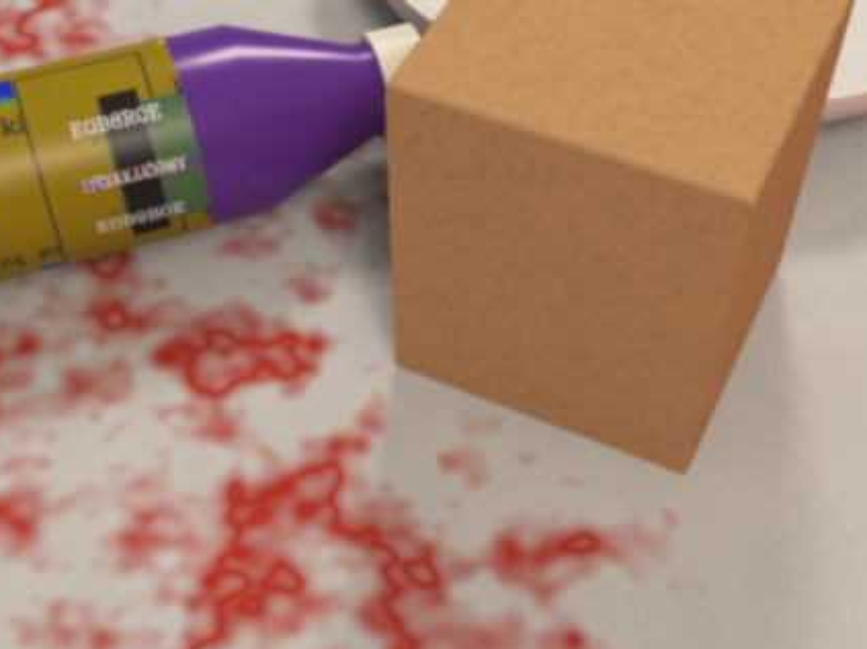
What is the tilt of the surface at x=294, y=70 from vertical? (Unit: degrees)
61°
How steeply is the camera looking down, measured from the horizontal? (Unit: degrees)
50°
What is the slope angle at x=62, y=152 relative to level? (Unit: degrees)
42°
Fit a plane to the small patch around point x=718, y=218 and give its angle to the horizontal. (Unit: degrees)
90°
